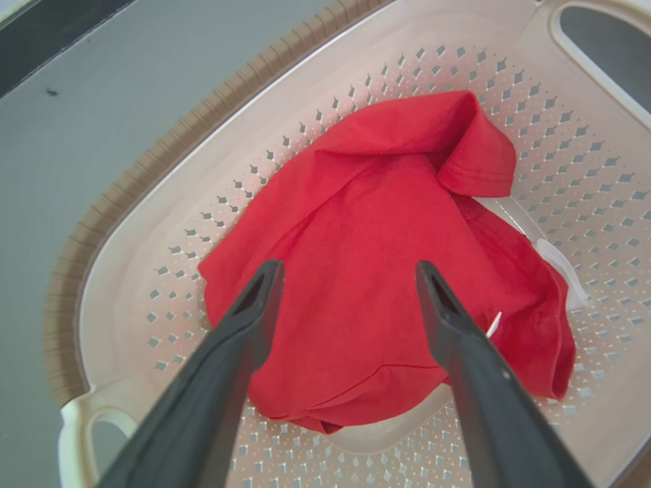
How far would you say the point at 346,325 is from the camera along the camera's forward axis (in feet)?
0.646

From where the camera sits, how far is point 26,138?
11.91 inches

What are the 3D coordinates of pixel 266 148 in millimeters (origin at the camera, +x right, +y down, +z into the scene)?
(-37, -60, 210)

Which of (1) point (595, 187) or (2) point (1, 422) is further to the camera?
(2) point (1, 422)

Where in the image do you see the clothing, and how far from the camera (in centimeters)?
(378, 224), 20.9 centimeters

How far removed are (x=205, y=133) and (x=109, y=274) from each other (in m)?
0.088

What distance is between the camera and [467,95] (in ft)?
0.641

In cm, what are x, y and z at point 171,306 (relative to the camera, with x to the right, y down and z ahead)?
(-9.9, 4.1, 21.5)

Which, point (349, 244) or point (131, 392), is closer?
point (131, 392)

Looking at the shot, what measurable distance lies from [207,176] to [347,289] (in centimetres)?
10.6

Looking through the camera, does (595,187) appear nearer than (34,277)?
Yes

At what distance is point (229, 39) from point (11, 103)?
8.35 inches

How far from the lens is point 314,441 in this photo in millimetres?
223

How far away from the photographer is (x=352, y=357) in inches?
7.52

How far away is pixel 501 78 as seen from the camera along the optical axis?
189mm

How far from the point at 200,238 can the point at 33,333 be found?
0.633 feet

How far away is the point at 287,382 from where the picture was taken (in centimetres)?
19.5

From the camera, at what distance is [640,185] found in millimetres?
160
